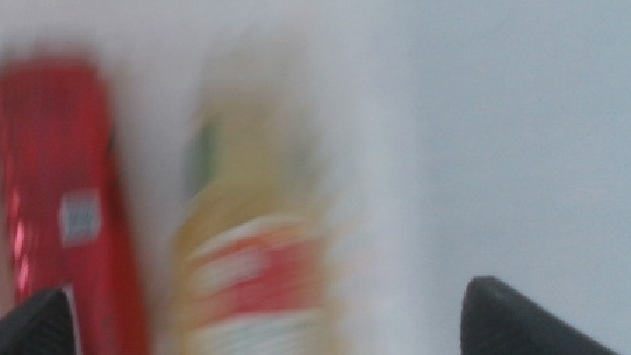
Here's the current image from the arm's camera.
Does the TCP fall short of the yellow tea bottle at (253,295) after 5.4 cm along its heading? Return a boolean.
True
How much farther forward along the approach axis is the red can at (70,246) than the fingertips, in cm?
Around 14.5 cm
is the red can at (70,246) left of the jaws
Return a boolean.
True
